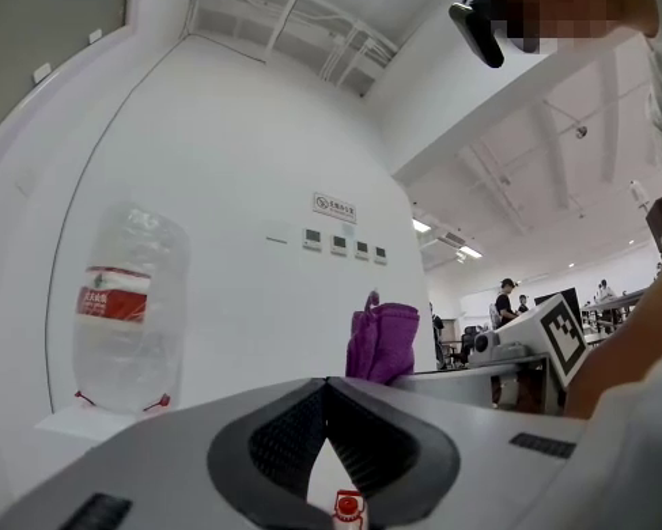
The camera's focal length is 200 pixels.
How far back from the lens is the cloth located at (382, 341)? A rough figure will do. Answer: Estimated at 13 centimetres.
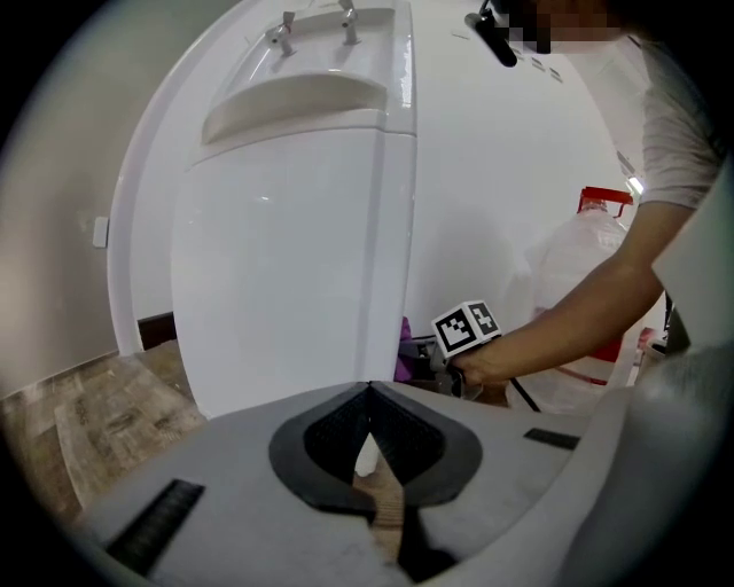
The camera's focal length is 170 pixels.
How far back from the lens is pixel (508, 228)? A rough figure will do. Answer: Estimated at 37 centimetres.
